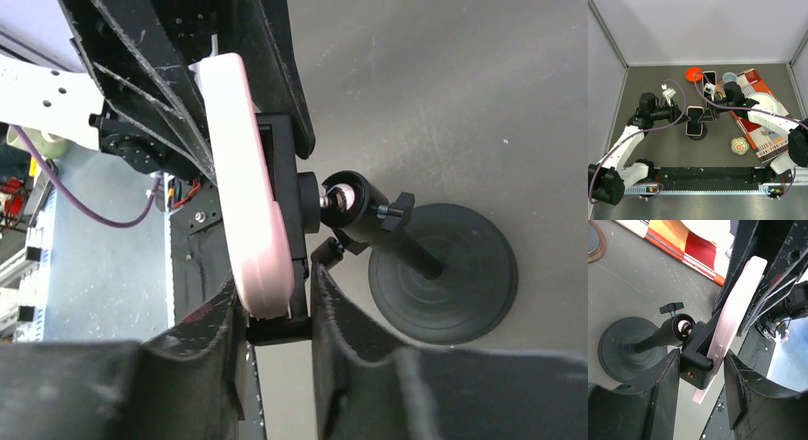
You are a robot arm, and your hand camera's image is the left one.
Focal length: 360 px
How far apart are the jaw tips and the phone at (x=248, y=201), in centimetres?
Roughly 6.8 cm.
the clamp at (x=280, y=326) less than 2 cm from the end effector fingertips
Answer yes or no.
No.
